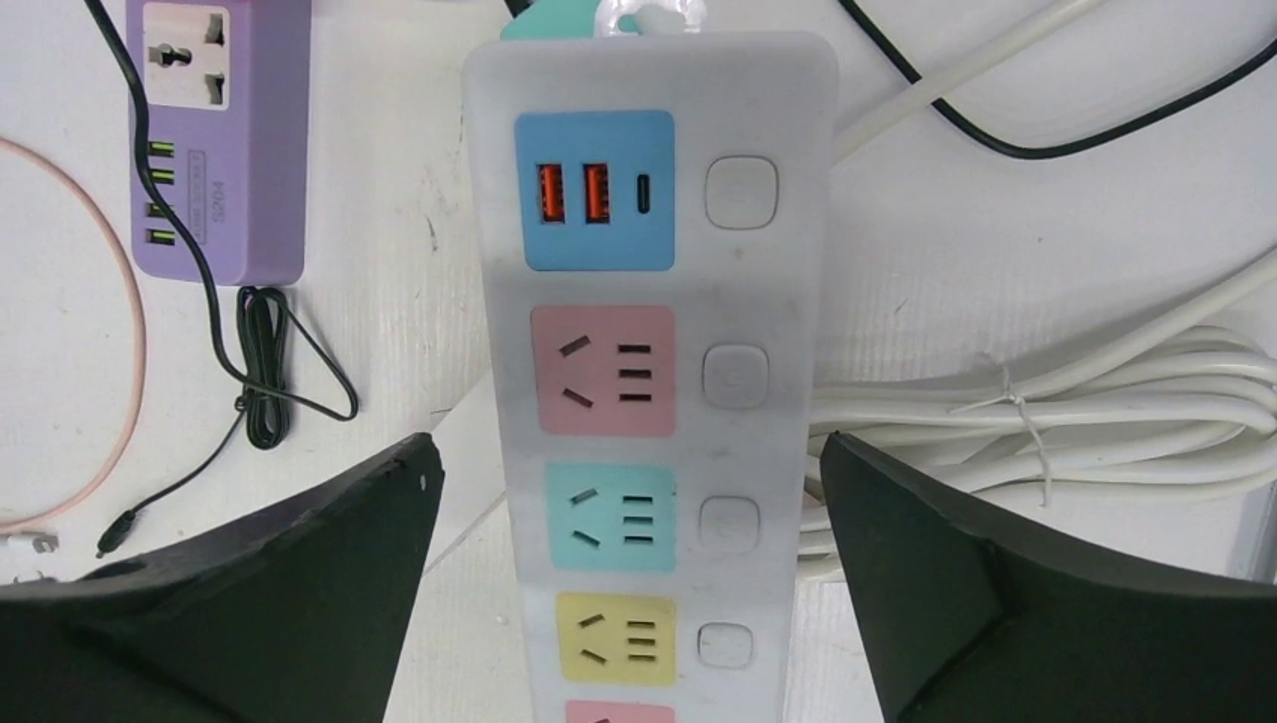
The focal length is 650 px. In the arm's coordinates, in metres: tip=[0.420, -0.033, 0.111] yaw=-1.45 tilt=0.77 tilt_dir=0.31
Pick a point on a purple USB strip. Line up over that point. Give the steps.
Purple USB strip: at (237, 164)
Where the gripper would land: (643, 433)
Error right in the picture ≈ -0.153 m
Error up in the picture ≈ 0.079 m
Picture right, in the arm's axes = (cos(yaw), sin(yaw)) = (cos(-1.45), sin(-1.45)) = (0.121, -0.993)
Picture up, in the arm's axes = (-sin(yaw), cos(yaw)) = (0.993, 0.121)
Move = error right * picture right + error up * picture up = -0.153 * (0.121, -0.993) + 0.079 * (0.993, 0.121) = (0.060, 0.161) m
New position = tip + move = (0.420, -0.033) + (0.060, 0.161) = (0.480, 0.128) m
Length of the move = sqrt(0.060^2 + 0.161^2) = 0.172 m
Lined up already (within 0.02 m)? 0.172 >= 0.02, so no
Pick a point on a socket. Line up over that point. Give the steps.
Socket: at (604, 357)
Where the gripper would land: (643, 433)
Error right in the picture ≈ -0.008 m
Error up in the picture ≈ 0.019 m
Picture right, in the arm's axes = (cos(yaw), sin(yaw)) = (cos(-1.45), sin(-1.45)) = (0.121, -0.993)
Picture up, in the arm's axes = (-sin(yaw), cos(yaw)) = (0.993, 0.121)
Move = error right * picture right + error up * picture up = -0.008 * (0.121, -0.993) + 0.019 * (0.993, 0.121) = (0.018, 0.010) m
New position = tip + move = (0.420, -0.033) + (0.018, 0.010) = (0.438, -0.023) m
Length of the move = sqrt(0.018^2 + 0.010^2) = 0.021 m
Lined up already (within 0.02 m)? 0.021 >= 0.02, so no
